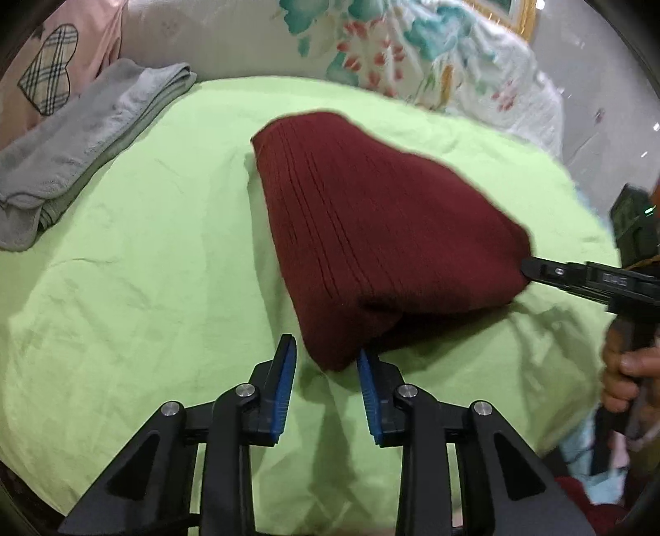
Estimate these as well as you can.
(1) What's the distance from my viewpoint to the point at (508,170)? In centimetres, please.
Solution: 40.8 cm
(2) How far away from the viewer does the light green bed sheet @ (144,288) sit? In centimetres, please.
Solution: 14.8 cm
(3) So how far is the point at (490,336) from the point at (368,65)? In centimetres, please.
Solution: 60.9 cm
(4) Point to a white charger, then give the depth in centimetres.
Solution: I can't tell, because I don't see any white charger.
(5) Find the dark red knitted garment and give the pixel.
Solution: (371,230)
